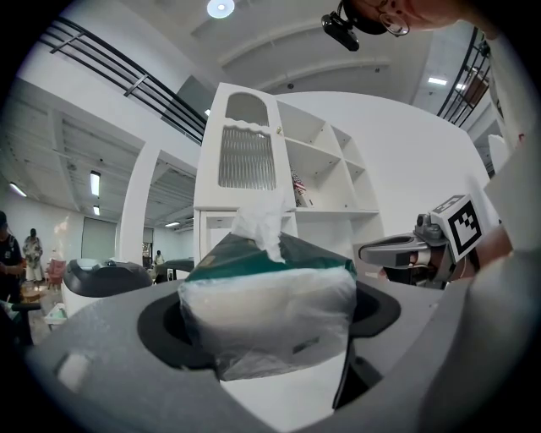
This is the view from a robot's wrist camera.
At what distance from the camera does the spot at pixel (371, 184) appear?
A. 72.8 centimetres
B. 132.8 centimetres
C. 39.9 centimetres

A

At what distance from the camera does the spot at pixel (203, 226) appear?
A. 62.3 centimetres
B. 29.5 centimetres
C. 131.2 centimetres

B

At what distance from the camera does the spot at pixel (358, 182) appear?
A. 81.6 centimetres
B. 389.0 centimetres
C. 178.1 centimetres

A

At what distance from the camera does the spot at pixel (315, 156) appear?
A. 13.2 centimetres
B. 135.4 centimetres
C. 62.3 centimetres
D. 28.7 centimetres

C

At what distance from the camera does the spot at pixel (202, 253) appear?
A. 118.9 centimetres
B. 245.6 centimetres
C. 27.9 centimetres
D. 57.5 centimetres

C

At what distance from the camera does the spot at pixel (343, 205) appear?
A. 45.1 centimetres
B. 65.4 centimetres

B

